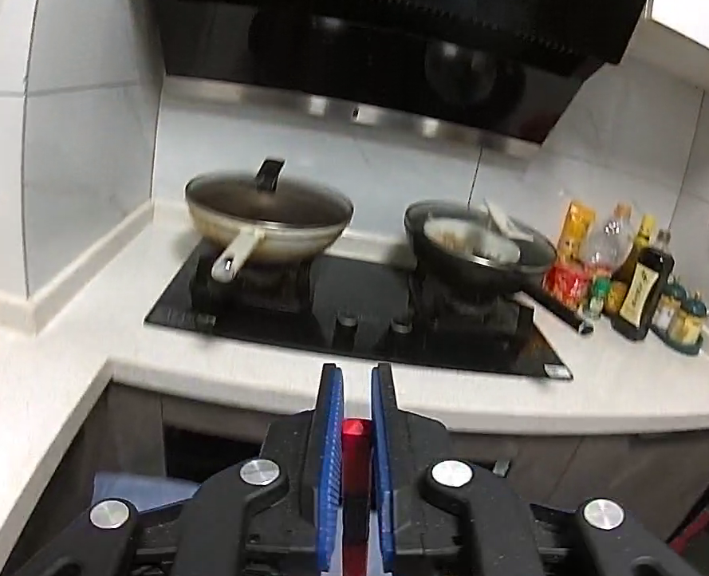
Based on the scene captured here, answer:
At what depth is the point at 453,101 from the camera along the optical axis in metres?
0.994

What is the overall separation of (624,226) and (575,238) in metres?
0.142

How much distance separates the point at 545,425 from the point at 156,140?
104.9 centimetres

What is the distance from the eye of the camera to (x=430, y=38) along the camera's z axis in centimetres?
87.2

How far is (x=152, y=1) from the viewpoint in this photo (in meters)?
0.825

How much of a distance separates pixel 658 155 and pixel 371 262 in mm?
876

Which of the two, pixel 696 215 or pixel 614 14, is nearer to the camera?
pixel 614 14

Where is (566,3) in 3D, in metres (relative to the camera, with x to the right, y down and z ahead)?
(0.364, -0.477, 0.676)

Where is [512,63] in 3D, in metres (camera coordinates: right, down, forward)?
(0.325, -0.455, 0.892)

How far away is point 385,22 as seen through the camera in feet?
2.785

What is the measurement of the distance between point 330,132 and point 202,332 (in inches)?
23.29

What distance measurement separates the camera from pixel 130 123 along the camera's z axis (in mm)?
907

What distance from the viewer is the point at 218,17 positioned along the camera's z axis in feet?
2.756

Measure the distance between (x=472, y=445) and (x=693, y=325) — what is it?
2.317ft

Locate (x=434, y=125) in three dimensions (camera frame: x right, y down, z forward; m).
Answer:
(0.180, -0.363, 1.049)

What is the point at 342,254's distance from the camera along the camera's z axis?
3.929ft

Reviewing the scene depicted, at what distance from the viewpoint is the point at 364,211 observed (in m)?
1.196

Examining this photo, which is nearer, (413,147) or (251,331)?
(251,331)

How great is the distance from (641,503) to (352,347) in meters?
0.766

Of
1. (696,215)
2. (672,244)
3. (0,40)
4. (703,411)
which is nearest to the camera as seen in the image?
(0,40)

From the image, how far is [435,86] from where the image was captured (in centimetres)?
96.6

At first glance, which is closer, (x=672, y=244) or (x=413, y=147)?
(x=413, y=147)

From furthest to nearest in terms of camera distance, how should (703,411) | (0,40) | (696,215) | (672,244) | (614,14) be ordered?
(672,244) → (696,215) → (703,411) → (614,14) → (0,40)
